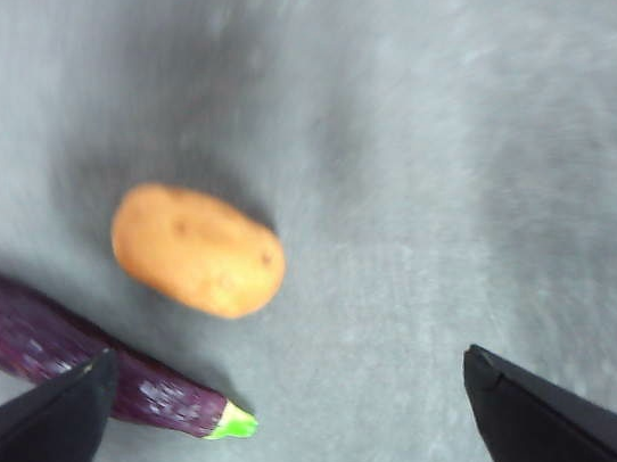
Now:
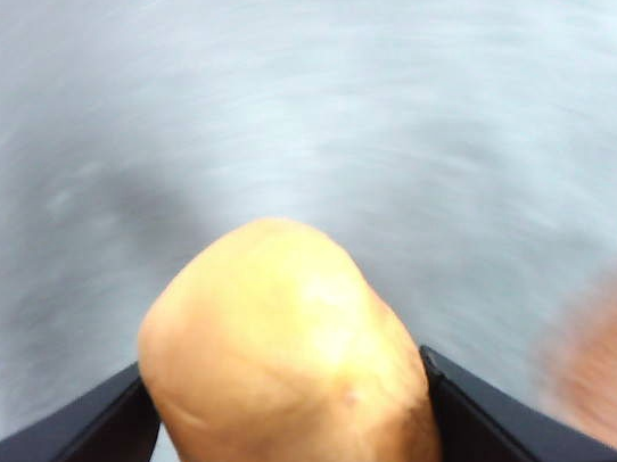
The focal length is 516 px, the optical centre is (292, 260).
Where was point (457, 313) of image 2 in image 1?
[568, 286]
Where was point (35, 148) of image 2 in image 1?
out of view
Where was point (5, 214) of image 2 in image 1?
[169, 13]
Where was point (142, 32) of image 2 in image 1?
out of view
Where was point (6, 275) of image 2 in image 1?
[153, 74]
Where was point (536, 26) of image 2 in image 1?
out of view
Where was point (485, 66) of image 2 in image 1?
out of view
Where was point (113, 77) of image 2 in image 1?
out of view
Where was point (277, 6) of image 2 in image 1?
out of view
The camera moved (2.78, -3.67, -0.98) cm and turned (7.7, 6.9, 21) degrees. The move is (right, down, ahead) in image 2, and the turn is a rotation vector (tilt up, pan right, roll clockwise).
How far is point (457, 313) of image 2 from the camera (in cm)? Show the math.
In image 1: (568, 286)
Lens distortion: small
Without the rotation = (568, 286) rotated by (-7.7, -6.9, -21) degrees = (498, 266)
Disparity in y = 266 - 313 = -47 px
Pixels from centre = 266 - 260 = 6 px
Depth = (focal length · move down - pixels from centre · move ahead) / disparity = (516 · (-3.67) - 6 · (-0.98)) / (-47) = (-1893.72 - (-5.88)) / (-47) = -1887.84 / (-47) = 40.2 cm
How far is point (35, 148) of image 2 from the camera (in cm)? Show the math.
In image 1: out of view, so can't triangulate
Depth ≈ 35.7 cm
